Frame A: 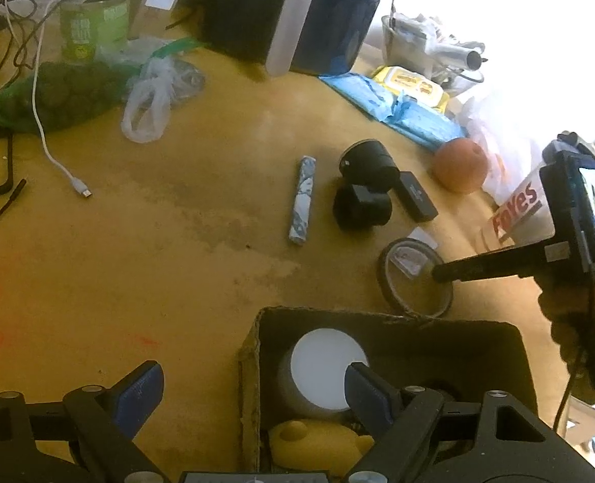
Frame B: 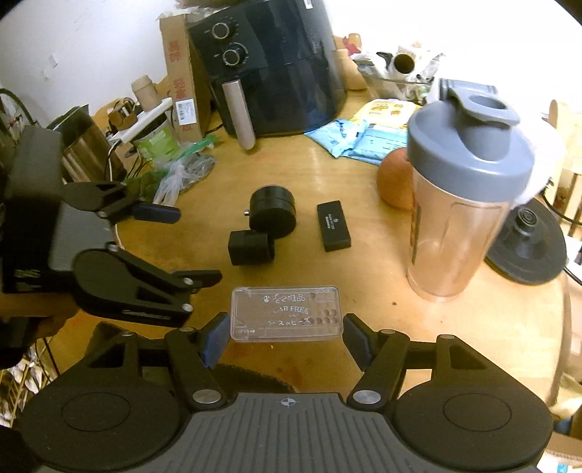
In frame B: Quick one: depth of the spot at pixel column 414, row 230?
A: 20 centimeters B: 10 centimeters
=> A: 20 centimeters
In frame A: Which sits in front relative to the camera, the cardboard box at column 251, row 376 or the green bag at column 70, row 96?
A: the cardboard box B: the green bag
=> A: the cardboard box
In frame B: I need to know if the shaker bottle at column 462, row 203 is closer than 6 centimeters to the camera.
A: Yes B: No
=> B: No
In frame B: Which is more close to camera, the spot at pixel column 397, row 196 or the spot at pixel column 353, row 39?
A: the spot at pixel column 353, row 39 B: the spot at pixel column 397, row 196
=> B: the spot at pixel column 397, row 196
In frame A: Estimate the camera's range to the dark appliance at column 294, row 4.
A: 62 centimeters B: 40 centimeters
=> B: 40 centimeters
